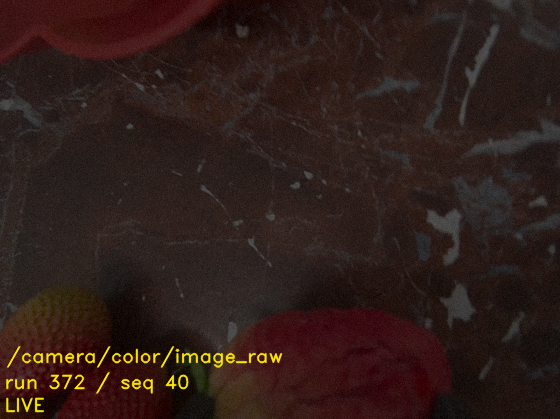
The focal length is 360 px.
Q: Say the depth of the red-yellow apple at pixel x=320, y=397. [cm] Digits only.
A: 8.3
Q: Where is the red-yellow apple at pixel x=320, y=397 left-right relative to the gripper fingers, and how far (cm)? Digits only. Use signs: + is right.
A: +0.1
